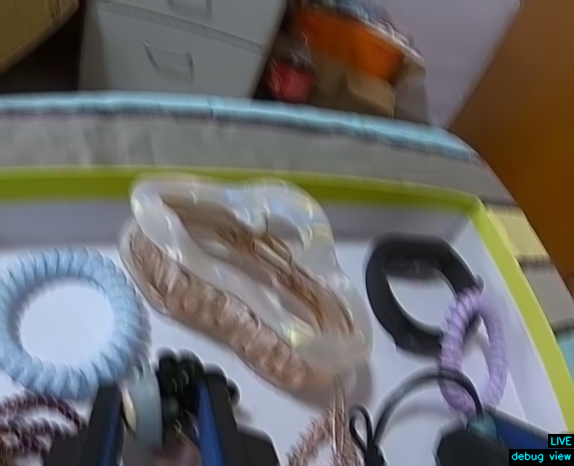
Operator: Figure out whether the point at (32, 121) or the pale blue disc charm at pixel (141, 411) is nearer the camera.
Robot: the pale blue disc charm at pixel (141, 411)
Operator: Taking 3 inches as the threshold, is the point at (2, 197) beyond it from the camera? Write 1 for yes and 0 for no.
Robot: 1
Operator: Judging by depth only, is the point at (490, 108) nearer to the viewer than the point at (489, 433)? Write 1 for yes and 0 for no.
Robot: 0
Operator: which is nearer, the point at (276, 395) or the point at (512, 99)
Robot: The closer one is the point at (276, 395).
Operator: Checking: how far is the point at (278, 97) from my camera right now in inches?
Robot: Close to 40.5 inches.
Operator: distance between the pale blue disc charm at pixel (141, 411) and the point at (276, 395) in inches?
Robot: Straight line: 2.4 inches.
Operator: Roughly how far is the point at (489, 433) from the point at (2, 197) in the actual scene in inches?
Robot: Best guess: 7.6 inches.
